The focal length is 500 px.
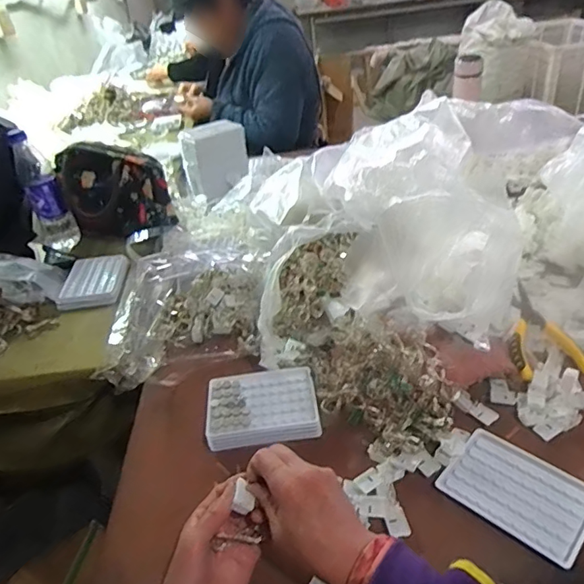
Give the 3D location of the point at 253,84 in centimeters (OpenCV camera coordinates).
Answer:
(-11.9, -63.9, 152.8)

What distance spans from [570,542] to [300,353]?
0.369 metres

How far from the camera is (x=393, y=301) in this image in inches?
26.80

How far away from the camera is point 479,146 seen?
1130mm

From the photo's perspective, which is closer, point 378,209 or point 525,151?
point 378,209

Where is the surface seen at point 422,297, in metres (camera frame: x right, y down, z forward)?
(0.175, 0.008, 0.664)

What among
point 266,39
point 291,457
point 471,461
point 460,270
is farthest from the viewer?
point 266,39

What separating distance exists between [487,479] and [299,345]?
0.297 metres

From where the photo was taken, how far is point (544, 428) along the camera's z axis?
55.4 cm

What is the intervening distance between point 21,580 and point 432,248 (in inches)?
37.53

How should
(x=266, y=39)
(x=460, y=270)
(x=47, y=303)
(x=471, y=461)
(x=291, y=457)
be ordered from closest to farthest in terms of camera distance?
(x=291, y=457) < (x=471, y=461) < (x=460, y=270) < (x=47, y=303) < (x=266, y=39)

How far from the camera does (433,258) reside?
1.823ft

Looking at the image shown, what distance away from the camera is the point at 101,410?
76.5cm

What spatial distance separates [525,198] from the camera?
982 mm

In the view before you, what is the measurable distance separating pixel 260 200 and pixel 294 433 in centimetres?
40.5

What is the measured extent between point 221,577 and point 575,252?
689 mm

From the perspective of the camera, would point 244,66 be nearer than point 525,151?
No

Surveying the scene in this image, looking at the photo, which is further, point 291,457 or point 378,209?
point 378,209

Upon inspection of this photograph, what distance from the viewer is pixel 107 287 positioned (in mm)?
839

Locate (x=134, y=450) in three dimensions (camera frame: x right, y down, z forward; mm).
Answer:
(-192, 193, 604)

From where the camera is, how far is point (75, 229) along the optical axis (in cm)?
103.3

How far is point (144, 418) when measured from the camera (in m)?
0.640

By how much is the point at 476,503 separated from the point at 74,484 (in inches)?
32.76
